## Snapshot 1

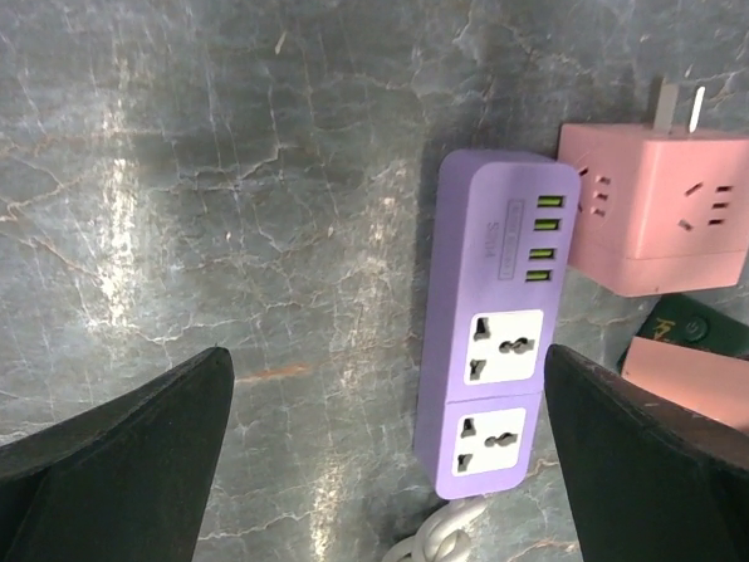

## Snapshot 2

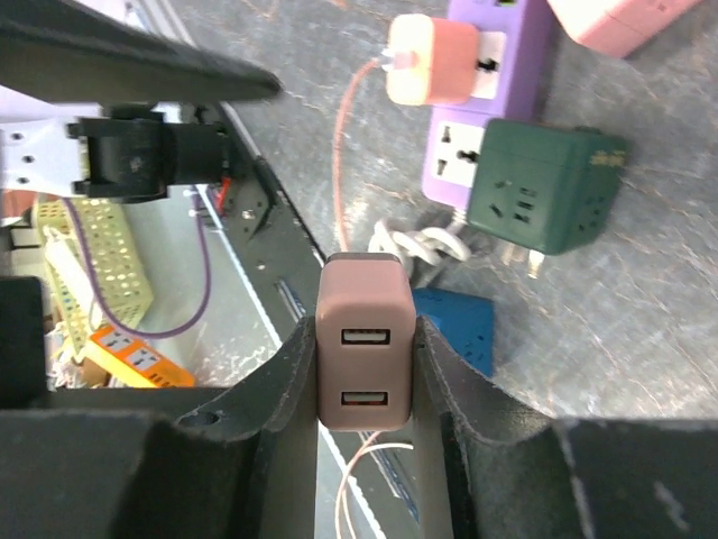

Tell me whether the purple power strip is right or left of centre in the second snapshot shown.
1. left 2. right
2. right
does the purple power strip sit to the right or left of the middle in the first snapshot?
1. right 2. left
1. right
